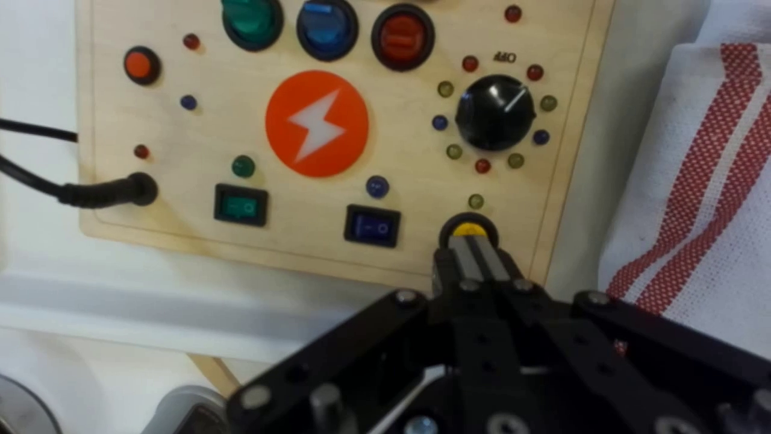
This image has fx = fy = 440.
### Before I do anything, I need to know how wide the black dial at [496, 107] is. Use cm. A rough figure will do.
3

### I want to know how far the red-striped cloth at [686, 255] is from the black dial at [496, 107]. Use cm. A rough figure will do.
8

